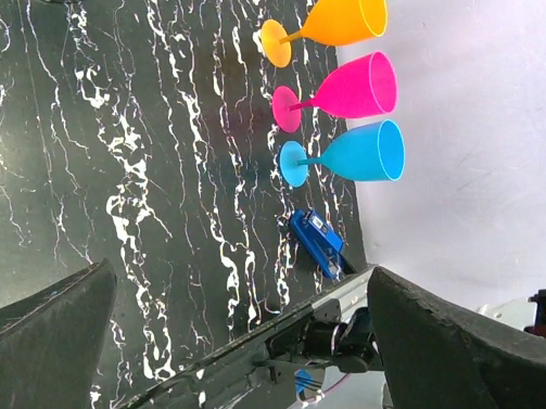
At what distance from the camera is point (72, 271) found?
39.4cm

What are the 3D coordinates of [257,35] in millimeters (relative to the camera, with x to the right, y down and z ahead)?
(-24, -255, 644)

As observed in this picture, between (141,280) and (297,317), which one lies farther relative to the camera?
(297,317)

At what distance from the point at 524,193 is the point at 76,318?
768 mm

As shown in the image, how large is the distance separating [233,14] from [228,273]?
365 mm

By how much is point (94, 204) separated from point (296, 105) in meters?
0.376

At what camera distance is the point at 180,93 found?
51.7cm

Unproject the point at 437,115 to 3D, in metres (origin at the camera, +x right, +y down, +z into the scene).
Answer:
(0.294, -0.159, 0.782)

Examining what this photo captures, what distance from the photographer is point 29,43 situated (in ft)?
1.242

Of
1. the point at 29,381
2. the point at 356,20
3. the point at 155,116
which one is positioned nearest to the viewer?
the point at 29,381

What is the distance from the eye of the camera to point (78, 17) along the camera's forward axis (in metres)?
0.419

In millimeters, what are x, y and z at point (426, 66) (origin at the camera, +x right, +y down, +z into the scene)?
(272, -246, 781)

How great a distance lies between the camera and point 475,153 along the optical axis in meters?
0.755

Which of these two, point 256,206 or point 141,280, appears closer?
point 141,280

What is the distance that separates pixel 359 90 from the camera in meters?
0.567

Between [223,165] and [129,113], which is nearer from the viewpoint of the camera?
[129,113]

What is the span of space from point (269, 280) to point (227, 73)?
30.1 cm

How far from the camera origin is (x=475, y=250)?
0.782 meters

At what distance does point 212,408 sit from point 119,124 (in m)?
0.361

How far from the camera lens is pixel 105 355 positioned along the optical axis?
1.358 ft

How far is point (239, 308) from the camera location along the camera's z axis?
0.571m

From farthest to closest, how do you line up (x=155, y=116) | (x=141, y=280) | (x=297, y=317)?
(x=297, y=317)
(x=155, y=116)
(x=141, y=280)

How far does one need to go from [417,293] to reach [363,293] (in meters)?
0.762
